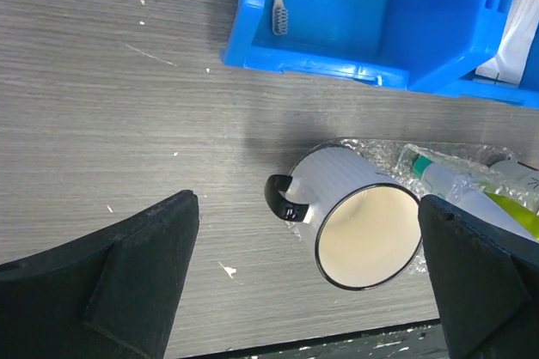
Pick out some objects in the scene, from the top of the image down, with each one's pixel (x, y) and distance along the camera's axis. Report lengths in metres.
- clear plastic packaging: [396, 158], 0.373 m
- green plastic object: [421, 162], 0.362 m
- white enamel mug: [359, 226], 0.344 m

